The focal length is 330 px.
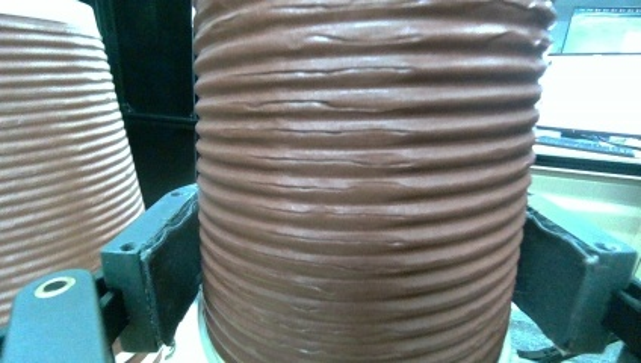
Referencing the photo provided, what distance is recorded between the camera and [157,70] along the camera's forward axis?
4.169 ft

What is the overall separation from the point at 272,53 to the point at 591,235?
7.3cm

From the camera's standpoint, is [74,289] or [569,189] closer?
[74,289]

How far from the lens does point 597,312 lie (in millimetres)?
66

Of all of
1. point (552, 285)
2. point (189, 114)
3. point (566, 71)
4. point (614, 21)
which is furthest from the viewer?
point (614, 21)

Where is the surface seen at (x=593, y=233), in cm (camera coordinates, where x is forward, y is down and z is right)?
(6.8, 1.1, 5.7)

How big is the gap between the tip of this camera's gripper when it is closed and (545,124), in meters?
1.944

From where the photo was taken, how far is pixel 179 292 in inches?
2.89

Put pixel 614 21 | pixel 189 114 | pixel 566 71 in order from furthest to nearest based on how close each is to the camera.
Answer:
pixel 614 21, pixel 566 71, pixel 189 114

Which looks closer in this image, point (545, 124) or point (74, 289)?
point (74, 289)

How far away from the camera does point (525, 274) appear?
7.9cm

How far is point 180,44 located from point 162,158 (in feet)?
1.508

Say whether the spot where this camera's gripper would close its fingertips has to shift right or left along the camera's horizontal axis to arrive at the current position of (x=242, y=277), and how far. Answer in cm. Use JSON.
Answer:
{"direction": "left", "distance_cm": 2.3}

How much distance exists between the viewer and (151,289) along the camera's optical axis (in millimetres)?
64

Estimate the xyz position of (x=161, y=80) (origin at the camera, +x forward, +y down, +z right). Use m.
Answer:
(1.284, -0.394, -0.623)

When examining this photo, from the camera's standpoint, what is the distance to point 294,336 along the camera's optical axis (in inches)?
2.31

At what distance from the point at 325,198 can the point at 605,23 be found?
14.082ft

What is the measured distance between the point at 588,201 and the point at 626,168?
1.563 feet

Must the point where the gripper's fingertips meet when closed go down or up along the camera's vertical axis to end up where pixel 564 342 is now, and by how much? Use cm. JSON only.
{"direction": "down", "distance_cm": 2.8}

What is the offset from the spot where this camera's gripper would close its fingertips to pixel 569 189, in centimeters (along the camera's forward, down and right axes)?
(129.2, 3.1, 106.6)

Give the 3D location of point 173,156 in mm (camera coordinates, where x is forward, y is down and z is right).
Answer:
(1378, -103, -616)

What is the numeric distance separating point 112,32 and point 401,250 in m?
1.463

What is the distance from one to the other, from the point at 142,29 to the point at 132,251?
4.689 ft

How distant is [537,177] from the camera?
143.4 cm

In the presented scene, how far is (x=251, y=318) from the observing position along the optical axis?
0.202 ft

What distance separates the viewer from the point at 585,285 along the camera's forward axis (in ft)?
0.211

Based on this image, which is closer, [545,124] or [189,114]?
[189,114]
